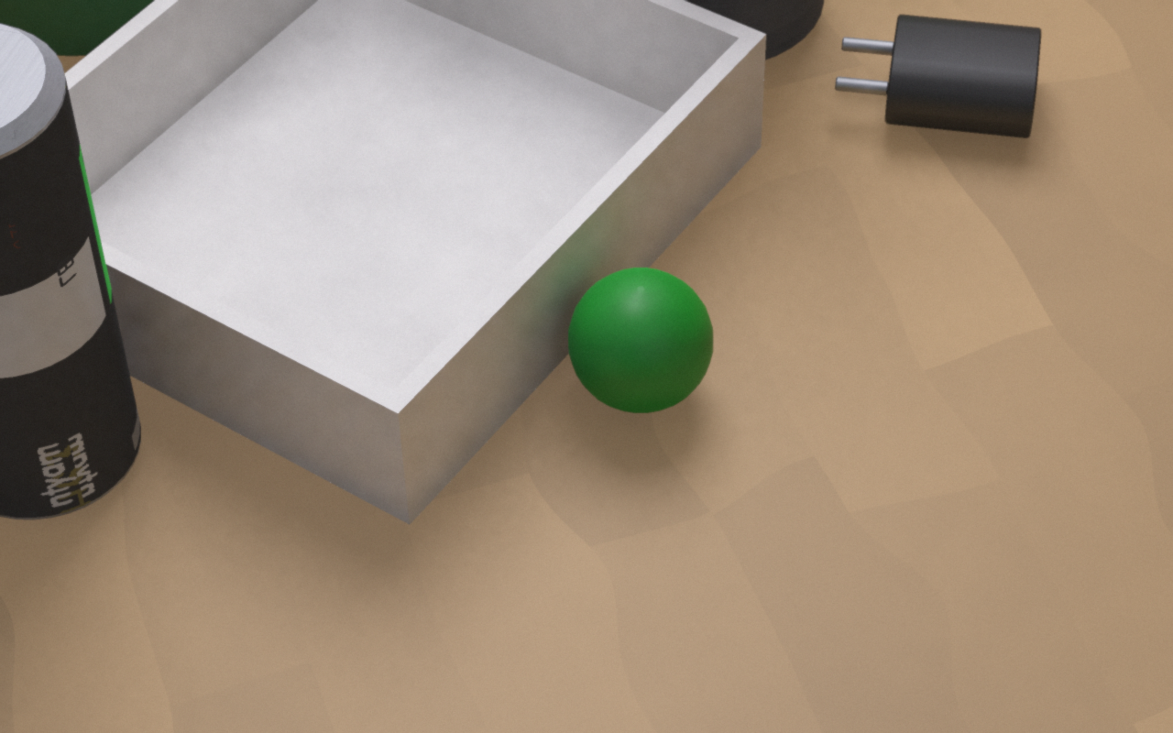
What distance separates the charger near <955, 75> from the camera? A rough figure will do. It's roughly 768 mm from the lens.
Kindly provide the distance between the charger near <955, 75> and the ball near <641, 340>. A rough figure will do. 154 mm
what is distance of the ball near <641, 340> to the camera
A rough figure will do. That's 679 mm.
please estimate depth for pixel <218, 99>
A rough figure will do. Pixel <218, 99> sits about 796 mm away.
